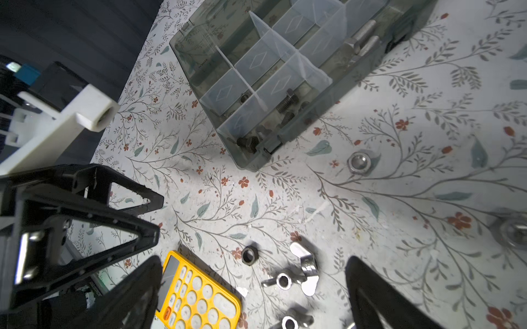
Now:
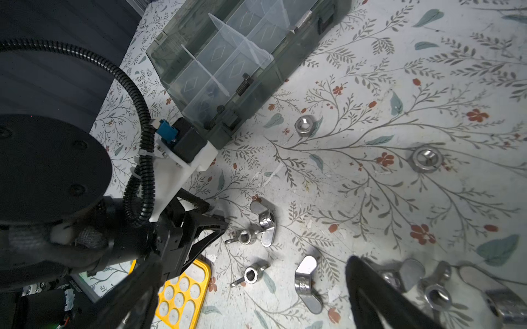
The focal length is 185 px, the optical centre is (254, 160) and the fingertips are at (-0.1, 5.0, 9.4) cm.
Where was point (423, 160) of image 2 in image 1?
[512, 231]
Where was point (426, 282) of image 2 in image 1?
out of view
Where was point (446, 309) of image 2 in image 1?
out of view
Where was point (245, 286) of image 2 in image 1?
out of view
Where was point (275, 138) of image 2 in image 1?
[320, 169]
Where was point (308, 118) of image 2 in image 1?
[366, 154]
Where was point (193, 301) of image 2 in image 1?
out of view
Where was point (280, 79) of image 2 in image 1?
[332, 101]
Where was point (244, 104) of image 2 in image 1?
[291, 129]
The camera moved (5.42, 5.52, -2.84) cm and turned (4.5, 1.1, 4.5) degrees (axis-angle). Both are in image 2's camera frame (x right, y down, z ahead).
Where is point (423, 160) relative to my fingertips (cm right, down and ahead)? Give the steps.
In image 1: (512, 231)
Lens distortion: small
With the camera's turn undone = (512, 231) rotated by (-4.5, -1.1, -4.5) degrees = (514, 225)
Parallax in x = 514 - 423 = 91 px
Pixels from centre = 514 - 254 = 260 px
Depth = (focal length * move right - pixels from centre * move ahead) / parallax = (185 * 5.42 - 260 * (-2.84)) / 91 = (1002.7 - (-738.4)) / 91 = 1741.1 / 91 = 19.1 cm
Right of the camera: about 17.6 cm
Down from the camera: about 0.0 cm
From the fingertips = (right, down, depth) - fingertips = (17.6, 0.0, 19.1) - (-0.1, 5.0, 9.4) = (17.7, -5.0, 9.7) cm
Between the fingers? no
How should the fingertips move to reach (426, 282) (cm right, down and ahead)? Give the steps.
In image 1: out of view, so can't triangulate
Depth: about 15.9 cm
Right of the camera: about 14.9 cm
Down from the camera: about 9.9 cm
From the fingertips = (right, down, depth) - fingertips = (14.9, 9.9, 15.9) - (-0.1, 5.0, 9.4) = (15.0, 4.9, 6.5) cm
Between the fingers? no
